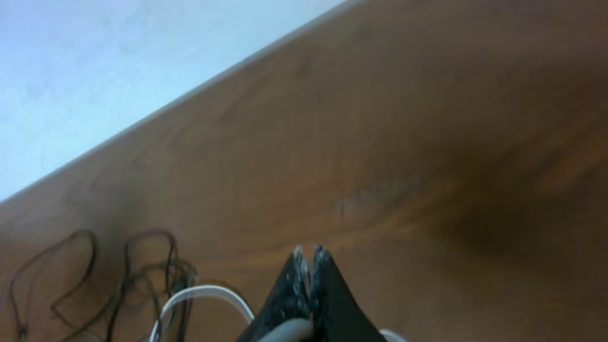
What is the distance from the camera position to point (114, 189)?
1.721ft

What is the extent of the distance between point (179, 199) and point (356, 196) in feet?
0.851

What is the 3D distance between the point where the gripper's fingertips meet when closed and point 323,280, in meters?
0.021

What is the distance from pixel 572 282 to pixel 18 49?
27.20 inches

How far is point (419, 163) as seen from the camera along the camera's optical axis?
29.1 centimetres

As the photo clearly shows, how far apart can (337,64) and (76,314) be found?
0.497m

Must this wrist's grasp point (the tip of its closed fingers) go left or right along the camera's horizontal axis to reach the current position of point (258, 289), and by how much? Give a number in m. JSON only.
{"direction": "left", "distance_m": 0.043}

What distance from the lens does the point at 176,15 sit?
43.2cm

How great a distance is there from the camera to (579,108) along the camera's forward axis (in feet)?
0.813

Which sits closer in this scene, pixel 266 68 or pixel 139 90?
pixel 266 68

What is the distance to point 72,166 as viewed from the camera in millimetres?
644

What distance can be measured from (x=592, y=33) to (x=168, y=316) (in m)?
0.505

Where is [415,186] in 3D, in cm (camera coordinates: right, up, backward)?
(10.5, -1.6, -28.3)

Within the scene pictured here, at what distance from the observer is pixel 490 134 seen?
10.70 inches

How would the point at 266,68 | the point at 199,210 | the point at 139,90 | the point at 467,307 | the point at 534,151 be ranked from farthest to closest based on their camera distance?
the point at 139,90, the point at 266,68, the point at 199,210, the point at 534,151, the point at 467,307

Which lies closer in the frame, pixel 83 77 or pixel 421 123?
pixel 421 123

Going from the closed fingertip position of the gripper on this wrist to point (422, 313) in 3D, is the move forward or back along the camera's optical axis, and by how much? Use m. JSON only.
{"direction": "forward", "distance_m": 0.141}

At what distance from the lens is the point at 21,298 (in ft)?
1.667

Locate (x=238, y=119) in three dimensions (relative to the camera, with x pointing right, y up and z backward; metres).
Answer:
(-0.091, 0.074, -0.450)

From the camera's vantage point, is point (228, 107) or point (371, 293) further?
point (228, 107)

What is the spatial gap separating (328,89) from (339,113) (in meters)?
0.045

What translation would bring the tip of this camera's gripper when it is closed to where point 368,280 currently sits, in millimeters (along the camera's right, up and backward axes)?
(58, -61, -171)

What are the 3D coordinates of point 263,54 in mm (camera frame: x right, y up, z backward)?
(-60, 185, -494)

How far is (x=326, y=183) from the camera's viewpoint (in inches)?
12.99

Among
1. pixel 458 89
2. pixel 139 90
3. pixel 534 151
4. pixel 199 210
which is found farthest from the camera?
pixel 139 90

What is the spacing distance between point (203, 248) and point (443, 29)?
37.8 cm

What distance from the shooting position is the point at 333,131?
357 millimetres
